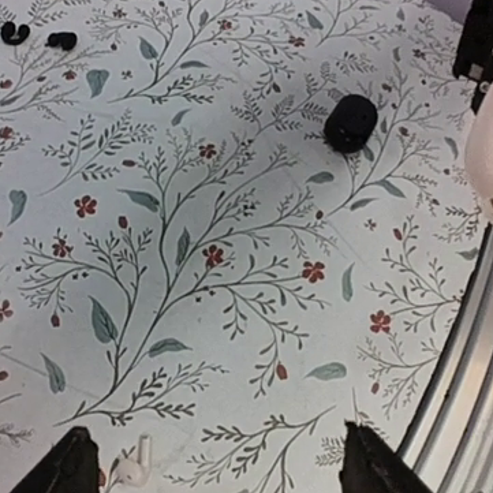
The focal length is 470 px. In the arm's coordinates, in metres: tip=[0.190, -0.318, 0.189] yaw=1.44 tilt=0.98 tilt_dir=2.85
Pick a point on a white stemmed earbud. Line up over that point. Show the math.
White stemmed earbud: at (131, 471)
Where the gripper would land: (151, 450)
Gap right in the image ≈ -0.010 m
Gap up in the image ≈ -0.013 m
Image right, in the arm's axes = (cos(yaw), sin(yaw)) = (cos(1.44), sin(1.44)) = (0.130, 0.991)
Image up, in the arm's axes = (-sin(yaw), cos(yaw)) = (-0.991, 0.130)
Move = gap right · image right + gap up · image up = -0.010 · (0.130, 0.991) + (-0.013) · (-0.991, 0.130) = (0.012, -0.012) m
Goal = tip + move = (0.190, -0.318) + (0.012, -0.012) = (0.202, -0.330) m
Distance to move = √(0.012² + (-0.012)²) = 0.017 m
Lined up before moving (within 0.02 m)? 0.017 < 0.02, so yes
